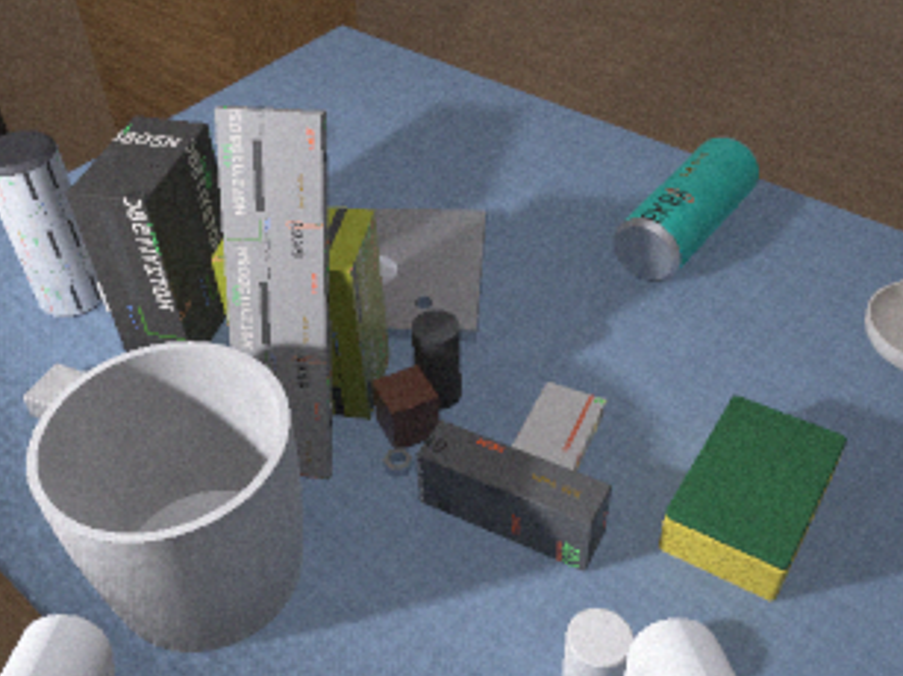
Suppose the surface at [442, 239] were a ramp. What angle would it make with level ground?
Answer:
1 degree
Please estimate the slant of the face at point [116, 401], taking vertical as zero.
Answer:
2 degrees
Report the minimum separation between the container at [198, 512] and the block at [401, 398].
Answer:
0.074m
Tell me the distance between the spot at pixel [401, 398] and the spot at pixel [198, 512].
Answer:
0.141m
